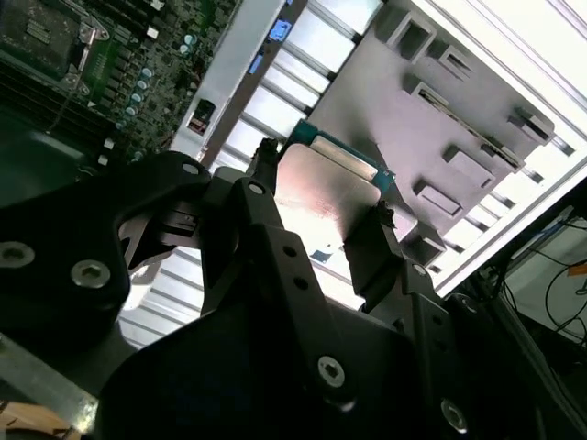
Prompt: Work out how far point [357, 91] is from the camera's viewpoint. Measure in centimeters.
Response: ~35.1 centimeters

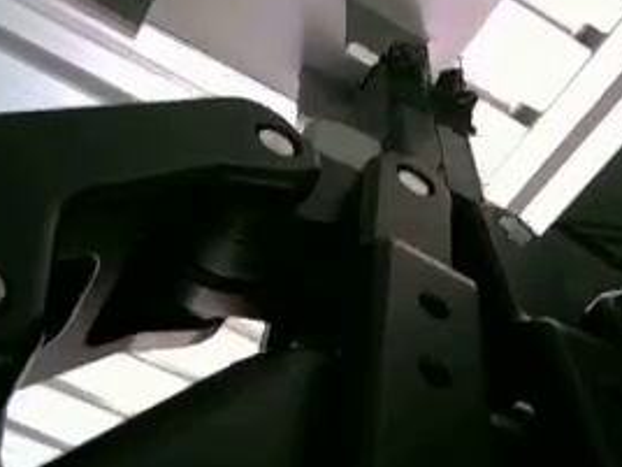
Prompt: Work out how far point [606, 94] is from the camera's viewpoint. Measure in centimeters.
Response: ~35.6 centimeters

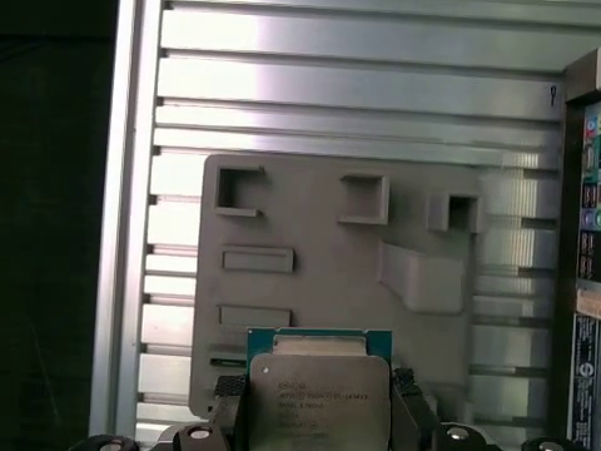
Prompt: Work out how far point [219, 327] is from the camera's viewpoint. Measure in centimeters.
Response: ~38.3 centimeters

